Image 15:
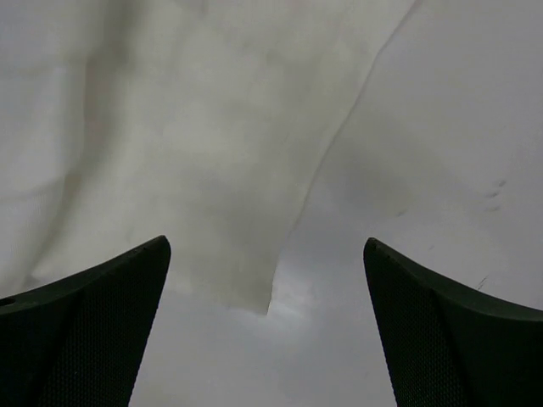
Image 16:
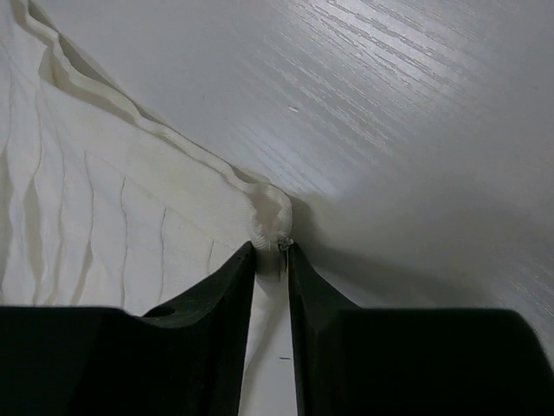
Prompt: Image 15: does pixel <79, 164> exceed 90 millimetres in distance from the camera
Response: yes

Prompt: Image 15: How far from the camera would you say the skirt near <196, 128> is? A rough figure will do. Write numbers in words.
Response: two hundred twenty-two millimetres

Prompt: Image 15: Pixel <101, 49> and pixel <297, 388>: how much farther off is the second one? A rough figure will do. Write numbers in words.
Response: one hundred seventeen millimetres

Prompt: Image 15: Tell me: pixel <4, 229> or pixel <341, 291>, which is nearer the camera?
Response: pixel <4, 229>

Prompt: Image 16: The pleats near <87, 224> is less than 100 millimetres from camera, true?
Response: no

